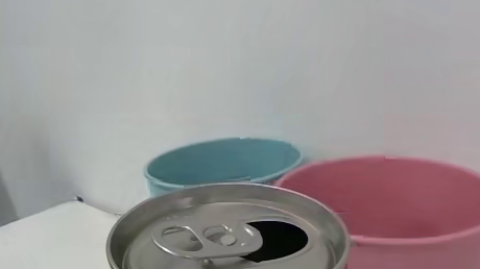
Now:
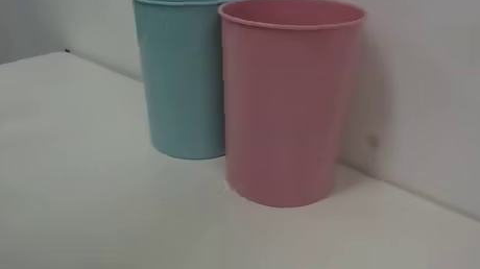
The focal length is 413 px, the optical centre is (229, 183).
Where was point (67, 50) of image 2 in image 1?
[78, 198]
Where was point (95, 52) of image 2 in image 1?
[108, 202]
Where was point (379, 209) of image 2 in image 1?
out of view
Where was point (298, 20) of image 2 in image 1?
[380, 191]
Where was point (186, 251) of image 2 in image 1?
out of view
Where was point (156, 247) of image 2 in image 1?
out of view
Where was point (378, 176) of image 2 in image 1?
out of view
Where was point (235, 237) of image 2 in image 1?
out of view
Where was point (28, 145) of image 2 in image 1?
out of view
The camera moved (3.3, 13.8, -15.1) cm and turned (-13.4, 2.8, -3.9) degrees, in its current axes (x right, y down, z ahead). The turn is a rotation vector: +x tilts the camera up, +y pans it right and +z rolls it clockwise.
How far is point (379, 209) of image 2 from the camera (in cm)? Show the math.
Same point in image 1: out of view, so can't triangulate
Depth by eye ≈ 51.5 cm
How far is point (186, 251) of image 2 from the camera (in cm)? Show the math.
Same point in image 1: out of view, so can't triangulate
Depth by eye ≈ 45.2 cm
